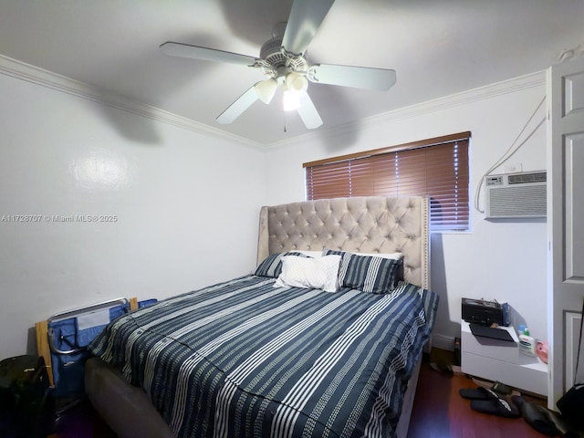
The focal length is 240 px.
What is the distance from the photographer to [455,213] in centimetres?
217

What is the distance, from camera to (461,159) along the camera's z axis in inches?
84.4

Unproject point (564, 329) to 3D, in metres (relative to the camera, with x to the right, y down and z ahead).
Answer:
(1.59, 0.65, 1.40)

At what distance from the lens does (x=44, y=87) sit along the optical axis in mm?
1679

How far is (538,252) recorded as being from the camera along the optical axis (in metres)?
1.83

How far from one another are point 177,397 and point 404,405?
1083mm

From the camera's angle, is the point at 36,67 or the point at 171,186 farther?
the point at 171,186

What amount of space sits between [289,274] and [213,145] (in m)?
1.69

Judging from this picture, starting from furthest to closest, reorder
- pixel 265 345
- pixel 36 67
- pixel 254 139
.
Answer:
pixel 254 139
pixel 36 67
pixel 265 345

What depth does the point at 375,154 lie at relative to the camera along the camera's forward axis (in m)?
2.56

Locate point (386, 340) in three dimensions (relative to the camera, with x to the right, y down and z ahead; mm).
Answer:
(453, 584, 1152)

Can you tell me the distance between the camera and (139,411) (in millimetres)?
1201

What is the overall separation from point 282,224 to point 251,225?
43cm

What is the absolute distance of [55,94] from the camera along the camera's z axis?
1.72m

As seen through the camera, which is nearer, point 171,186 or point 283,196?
point 171,186

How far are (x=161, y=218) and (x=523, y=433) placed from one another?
9.73 feet

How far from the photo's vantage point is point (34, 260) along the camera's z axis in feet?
5.35

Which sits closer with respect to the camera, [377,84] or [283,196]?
[377,84]

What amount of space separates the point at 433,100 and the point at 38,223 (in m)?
3.26

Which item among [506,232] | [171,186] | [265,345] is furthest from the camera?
[171,186]

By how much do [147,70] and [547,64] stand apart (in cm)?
278

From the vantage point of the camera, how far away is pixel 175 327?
1.33 m

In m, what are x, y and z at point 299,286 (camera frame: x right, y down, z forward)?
(0.07, 0.59, 2.12)
